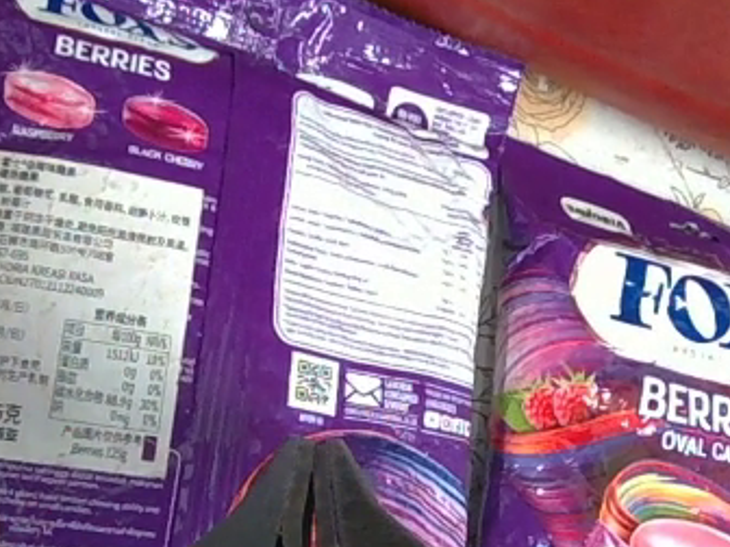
Of the pair the point at (565, 263) and the point at (190, 211), the one farther out is the point at (565, 263).
The segment joining the point at (190, 211) and the point at (481, 278) has a length of 7.6 cm.
The depth of the point at (574, 296) is 22.6 cm.
